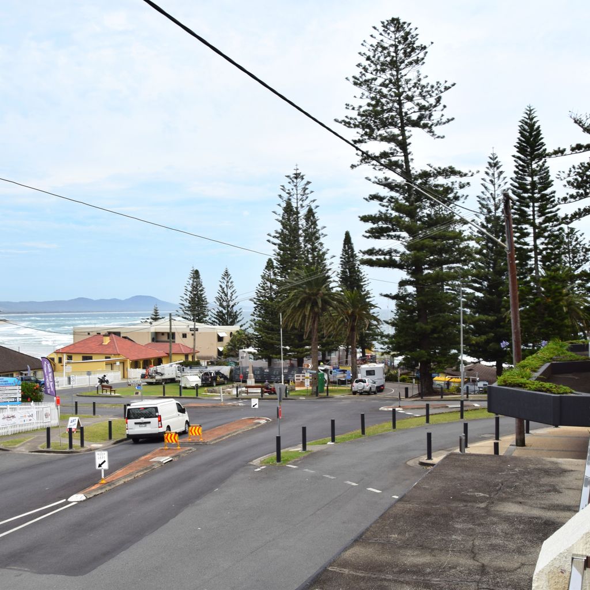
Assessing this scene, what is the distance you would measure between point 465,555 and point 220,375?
5613 centimetres

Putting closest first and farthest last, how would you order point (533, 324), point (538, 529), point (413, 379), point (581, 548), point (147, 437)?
point (581, 548) < point (538, 529) < point (147, 437) < point (533, 324) < point (413, 379)

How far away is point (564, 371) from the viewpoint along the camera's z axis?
16891mm

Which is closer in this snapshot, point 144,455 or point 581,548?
point 581,548

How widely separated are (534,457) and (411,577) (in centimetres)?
861

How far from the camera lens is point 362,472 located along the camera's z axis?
17672 mm

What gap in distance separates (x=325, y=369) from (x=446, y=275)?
89.6 ft

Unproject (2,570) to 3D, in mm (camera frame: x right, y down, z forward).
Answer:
(-4792, 4508, 10625)

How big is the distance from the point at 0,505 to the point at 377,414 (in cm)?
2176

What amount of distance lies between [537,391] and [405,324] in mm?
39367

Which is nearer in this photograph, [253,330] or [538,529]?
[538,529]

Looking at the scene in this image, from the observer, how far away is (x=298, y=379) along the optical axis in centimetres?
6081

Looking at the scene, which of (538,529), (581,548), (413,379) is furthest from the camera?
(413,379)

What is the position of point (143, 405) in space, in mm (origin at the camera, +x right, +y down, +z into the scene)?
(-5997, 4358, 25609)

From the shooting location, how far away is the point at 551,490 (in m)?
10.8

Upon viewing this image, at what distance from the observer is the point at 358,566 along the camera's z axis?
7.02 meters

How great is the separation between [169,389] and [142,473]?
36.8 m

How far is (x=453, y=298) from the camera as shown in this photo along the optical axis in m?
50.5

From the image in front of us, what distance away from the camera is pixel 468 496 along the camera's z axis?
10398 mm

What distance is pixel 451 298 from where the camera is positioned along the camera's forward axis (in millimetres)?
50156

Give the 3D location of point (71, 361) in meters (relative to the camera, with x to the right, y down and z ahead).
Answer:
(-24.17, 7.20, 70.19)

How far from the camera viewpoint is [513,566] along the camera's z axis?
280 inches

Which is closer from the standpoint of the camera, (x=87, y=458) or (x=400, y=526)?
(x=400, y=526)
